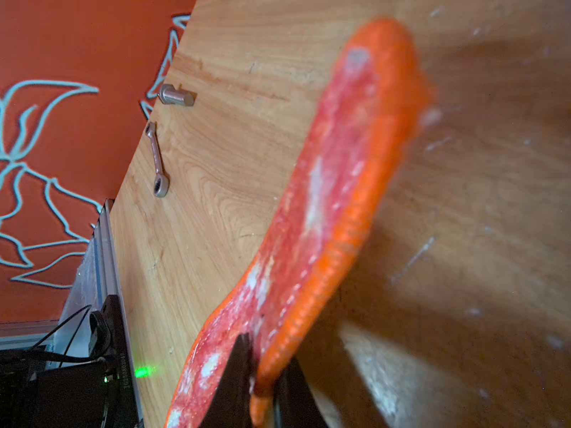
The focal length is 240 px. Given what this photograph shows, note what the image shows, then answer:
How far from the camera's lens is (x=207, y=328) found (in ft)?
0.407

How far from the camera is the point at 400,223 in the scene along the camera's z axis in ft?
0.323

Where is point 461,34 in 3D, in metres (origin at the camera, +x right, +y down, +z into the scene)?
(0.067, -0.064, 0.098)

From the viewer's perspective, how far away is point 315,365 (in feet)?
0.352

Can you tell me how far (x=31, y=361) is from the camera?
0.539 feet

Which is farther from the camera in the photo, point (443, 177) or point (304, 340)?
point (304, 340)

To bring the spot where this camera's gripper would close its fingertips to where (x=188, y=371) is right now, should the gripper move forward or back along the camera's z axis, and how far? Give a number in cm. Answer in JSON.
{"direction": "forward", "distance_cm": 2.7}

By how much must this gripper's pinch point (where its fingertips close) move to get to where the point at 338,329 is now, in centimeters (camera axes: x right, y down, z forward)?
(3.1, -0.4, 0.8)

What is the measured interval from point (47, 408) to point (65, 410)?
0.012 meters

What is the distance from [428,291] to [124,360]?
0.258 metres

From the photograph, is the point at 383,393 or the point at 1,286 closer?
the point at 383,393

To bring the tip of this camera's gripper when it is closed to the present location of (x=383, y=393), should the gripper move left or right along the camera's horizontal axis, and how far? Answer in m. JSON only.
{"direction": "right", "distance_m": 0.044}

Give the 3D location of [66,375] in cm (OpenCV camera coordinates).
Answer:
(-17.8, 12.3, 17.9)

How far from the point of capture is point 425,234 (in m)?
0.093

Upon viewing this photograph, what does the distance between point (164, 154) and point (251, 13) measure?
0.166m

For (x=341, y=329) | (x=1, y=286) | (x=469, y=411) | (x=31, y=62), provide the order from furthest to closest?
1. (x=1, y=286)
2. (x=31, y=62)
3. (x=341, y=329)
4. (x=469, y=411)

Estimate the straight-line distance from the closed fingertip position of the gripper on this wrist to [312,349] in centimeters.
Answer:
2.6

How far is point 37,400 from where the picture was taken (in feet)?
0.533

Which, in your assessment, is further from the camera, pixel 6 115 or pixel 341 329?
pixel 6 115

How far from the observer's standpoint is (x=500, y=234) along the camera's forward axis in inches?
3.17

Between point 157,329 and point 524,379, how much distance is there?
8.70 inches

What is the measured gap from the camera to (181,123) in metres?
0.258

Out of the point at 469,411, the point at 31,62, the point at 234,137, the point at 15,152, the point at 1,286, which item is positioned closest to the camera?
the point at 469,411

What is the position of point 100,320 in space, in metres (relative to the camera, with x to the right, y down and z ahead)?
(-0.202, 0.108, 0.242)

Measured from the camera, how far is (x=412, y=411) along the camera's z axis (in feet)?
0.277

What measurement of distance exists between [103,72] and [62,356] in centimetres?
35.9
